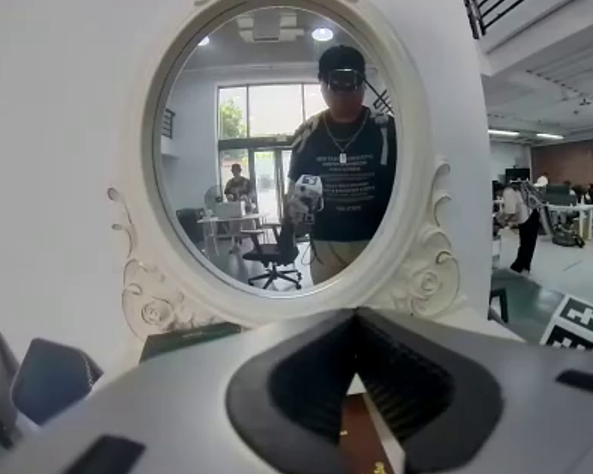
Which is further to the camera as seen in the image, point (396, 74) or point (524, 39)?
point (524, 39)

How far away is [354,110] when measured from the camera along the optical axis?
0.360 metres

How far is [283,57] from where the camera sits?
34.6 centimetres

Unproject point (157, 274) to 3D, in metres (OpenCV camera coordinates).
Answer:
(-0.242, 0.069, 0.387)

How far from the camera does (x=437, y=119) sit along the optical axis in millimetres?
347

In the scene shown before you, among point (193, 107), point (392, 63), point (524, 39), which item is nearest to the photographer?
point (392, 63)

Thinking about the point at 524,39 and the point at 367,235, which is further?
the point at 524,39

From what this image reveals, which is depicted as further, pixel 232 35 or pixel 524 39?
pixel 524 39

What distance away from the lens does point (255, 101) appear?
370 mm

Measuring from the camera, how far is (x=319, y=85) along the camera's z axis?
356mm

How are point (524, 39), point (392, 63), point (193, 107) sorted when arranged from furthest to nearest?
point (524, 39) → point (193, 107) → point (392, 63)

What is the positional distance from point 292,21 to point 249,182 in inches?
12.64

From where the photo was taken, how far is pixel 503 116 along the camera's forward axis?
8.943ft

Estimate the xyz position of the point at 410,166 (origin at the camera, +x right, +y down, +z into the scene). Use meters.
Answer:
(0.195, -0.122, 0.347)

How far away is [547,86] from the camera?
1.525 meters

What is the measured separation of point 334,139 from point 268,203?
0.548ft

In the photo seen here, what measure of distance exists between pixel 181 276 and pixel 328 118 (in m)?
0.375

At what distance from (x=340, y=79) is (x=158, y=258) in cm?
44.6

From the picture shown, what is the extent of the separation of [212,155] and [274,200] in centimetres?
13.7

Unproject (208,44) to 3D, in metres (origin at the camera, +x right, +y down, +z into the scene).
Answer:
(-0.186, -0.346, 0.338)

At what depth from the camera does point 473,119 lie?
0.354 m

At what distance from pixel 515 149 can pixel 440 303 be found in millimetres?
5267

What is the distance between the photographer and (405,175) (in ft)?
1.159
